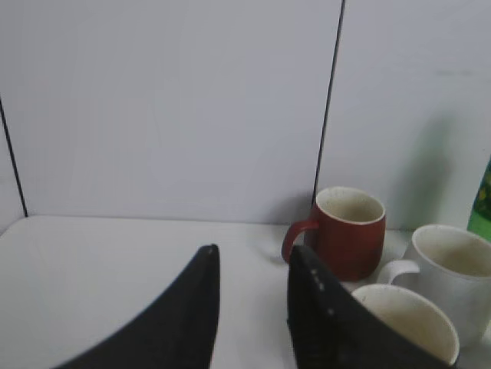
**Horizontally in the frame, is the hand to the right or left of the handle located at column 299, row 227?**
left

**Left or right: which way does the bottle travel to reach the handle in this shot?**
left

